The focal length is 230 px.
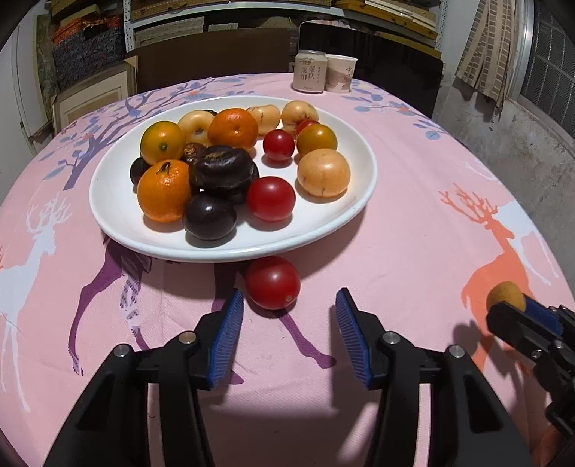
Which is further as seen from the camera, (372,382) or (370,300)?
(370,300)

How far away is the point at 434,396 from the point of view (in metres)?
0.05

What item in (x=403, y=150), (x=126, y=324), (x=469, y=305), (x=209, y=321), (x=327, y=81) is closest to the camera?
(x=209, y=321)

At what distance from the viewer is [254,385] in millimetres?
99

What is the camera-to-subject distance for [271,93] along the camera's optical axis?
38.0 cm

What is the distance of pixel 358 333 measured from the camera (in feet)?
0.26

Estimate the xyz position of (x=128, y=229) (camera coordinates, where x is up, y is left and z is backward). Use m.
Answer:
(0.003, 0.107, -0.128)

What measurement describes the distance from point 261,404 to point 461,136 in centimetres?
172.4

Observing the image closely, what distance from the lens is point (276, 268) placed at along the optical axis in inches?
4.65

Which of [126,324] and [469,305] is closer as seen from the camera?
[126,324]

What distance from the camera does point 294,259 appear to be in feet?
0.49

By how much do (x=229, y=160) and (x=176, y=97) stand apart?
0.39 m

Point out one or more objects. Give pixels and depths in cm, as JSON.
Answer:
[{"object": "white oval plate", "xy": [359, 200], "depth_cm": 13.7}, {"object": "paper cup", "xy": [341, 74], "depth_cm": 38.0}, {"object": "loose red tomato", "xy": [272, 283], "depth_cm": 11.4}, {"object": "can", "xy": [310, 77], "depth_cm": 37.0}]

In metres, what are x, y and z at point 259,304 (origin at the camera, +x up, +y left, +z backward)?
(-0.037, 0.015, -0.116)

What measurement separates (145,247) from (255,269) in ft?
0.19

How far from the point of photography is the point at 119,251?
0.464 feet

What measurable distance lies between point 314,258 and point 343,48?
2440mm

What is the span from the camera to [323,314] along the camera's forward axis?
12.8 cm
